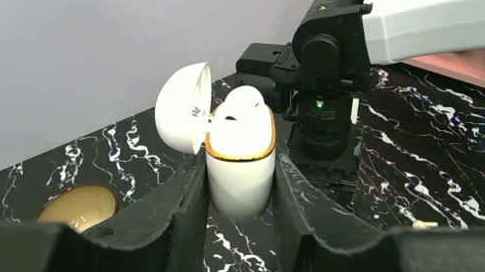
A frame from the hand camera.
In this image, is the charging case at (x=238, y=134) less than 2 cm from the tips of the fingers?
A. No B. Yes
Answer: A. No
